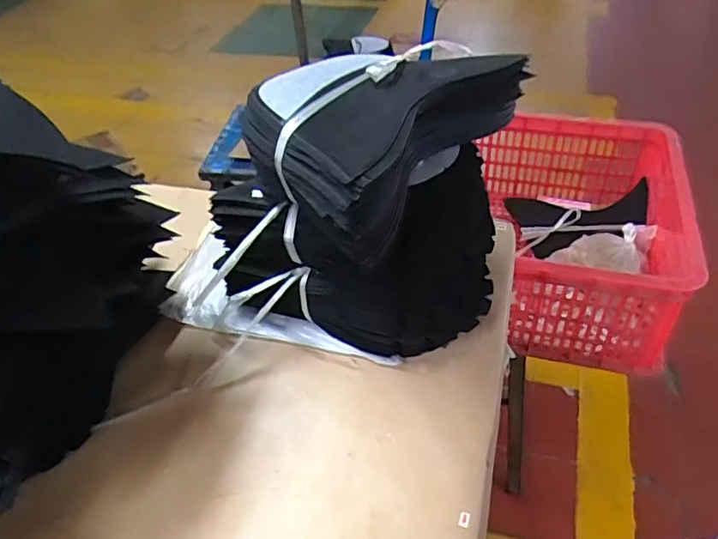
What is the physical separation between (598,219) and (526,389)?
52.1cm

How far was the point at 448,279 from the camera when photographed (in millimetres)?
518

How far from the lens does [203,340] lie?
595 mm

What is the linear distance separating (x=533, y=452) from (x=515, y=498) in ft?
0.379

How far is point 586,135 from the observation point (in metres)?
1.030

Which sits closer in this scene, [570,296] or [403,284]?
[403,284]

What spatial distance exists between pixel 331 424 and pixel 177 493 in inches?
5.58

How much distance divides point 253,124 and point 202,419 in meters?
0.270

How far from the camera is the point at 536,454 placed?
1.267 meters

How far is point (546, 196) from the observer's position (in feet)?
3.753

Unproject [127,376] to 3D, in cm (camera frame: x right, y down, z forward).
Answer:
(-23.1, 10.7, 56.6)

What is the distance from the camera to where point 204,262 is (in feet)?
2.194

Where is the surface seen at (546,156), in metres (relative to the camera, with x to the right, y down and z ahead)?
(0.368, -0.222, 1.117)

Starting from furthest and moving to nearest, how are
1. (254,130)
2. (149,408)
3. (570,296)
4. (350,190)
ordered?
(570,296)
(149,408)
(254,130)
(350,190)

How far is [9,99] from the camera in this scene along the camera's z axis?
368 millimetres

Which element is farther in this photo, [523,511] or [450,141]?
[523,511]

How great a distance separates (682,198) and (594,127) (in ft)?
0.874

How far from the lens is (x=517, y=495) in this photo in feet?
3.954

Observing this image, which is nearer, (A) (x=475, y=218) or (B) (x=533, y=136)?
(A) (x=475, y=218)

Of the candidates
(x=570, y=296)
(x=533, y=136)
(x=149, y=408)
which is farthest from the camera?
(x=533, y=136)

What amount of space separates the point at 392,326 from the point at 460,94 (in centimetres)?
21.4

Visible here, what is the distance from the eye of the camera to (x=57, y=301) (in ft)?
1.297

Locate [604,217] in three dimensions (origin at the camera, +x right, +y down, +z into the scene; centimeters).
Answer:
(44.5, -9.4, 102.9)
